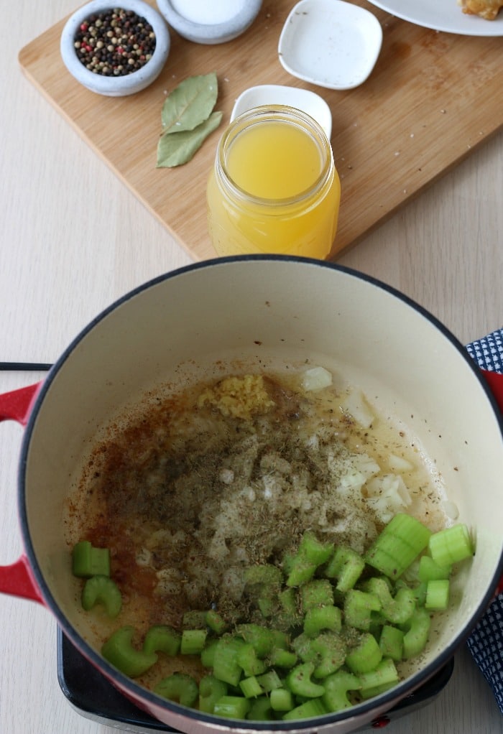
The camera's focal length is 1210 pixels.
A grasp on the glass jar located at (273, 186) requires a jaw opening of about 0.083 metres.
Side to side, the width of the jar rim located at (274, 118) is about 0.073 metres.
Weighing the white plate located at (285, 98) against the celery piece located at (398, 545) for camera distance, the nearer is the celery piece.
